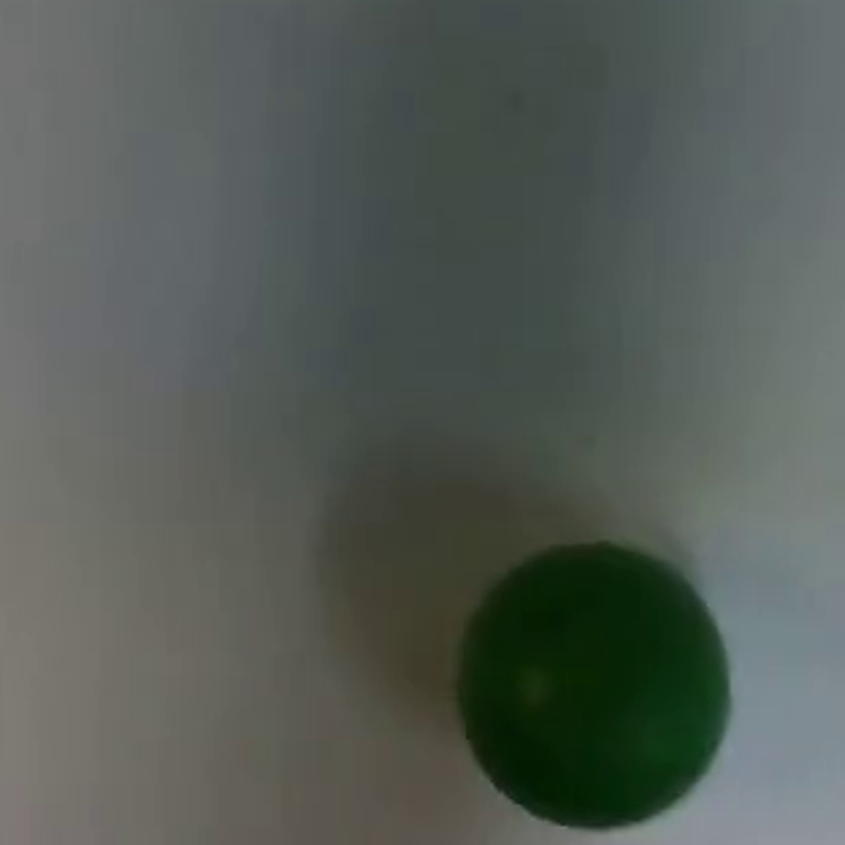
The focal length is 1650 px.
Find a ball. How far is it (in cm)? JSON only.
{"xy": [591, 678], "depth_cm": 24.5}
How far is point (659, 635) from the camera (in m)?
0.25
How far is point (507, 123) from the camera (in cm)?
27.9
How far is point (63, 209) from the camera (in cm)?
27.8
